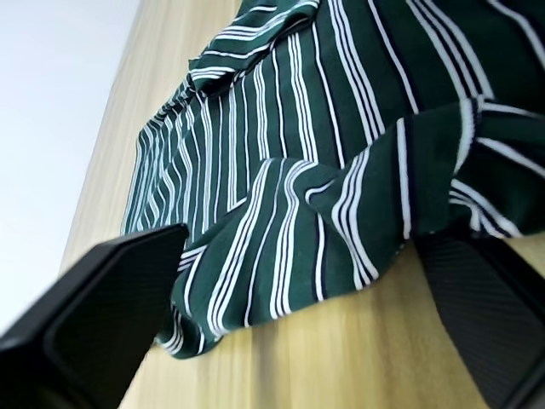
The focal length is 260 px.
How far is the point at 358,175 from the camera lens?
0.097 metres

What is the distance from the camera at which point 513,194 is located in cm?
6.2

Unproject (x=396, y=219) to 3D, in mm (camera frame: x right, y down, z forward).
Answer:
(37, 0, 82)

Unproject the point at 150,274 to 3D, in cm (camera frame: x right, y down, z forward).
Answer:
(-3.7, 1.6, 7.3)

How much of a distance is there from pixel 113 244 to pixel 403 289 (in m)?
0.093

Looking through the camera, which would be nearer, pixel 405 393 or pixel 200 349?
pixel 405 393

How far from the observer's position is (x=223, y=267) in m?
0.145

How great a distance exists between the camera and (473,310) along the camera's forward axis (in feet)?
0.204

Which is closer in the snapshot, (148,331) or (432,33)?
(148,331)

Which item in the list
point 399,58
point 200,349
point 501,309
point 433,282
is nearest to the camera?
point 501,309

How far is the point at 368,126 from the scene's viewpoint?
11.7 centimetres

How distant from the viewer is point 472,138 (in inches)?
2.77

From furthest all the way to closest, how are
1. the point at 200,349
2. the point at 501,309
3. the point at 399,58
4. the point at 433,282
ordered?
the point at 200,349, the point at 399,58, the point at 433,282, the point at 501,309

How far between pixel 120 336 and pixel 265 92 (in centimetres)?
16.9

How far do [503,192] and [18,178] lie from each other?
79.7 centimetres

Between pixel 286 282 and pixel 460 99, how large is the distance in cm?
9.7

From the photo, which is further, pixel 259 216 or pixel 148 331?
pixel 259 216

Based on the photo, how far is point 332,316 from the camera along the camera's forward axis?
107 millimetres

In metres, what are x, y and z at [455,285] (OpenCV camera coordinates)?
(0.046, 0.018, 0.068)

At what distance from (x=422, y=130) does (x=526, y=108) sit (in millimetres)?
31

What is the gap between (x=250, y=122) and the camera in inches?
7.25

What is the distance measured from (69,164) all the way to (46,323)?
72.0cm

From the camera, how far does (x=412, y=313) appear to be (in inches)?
3.54
